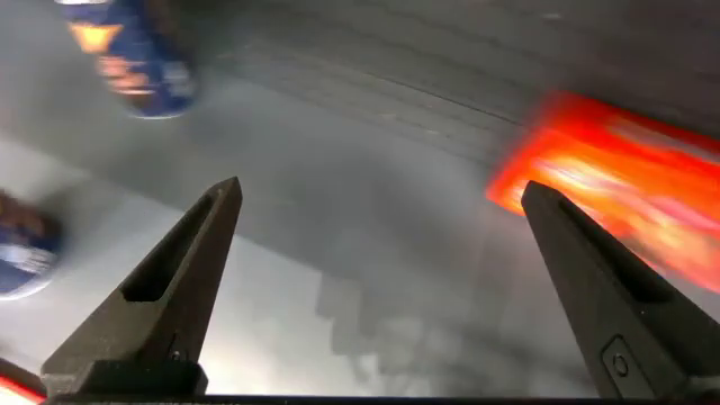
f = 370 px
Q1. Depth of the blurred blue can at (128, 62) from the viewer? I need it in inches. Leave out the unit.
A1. 11.0

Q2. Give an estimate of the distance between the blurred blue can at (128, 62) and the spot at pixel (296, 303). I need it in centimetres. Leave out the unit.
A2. 22.5

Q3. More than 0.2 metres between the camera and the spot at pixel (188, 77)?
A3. yes

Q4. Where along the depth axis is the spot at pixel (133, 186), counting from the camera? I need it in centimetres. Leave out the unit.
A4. 32.8

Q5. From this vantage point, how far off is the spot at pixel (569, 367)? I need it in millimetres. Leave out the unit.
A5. 279

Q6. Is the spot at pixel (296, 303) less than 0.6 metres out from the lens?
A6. yes

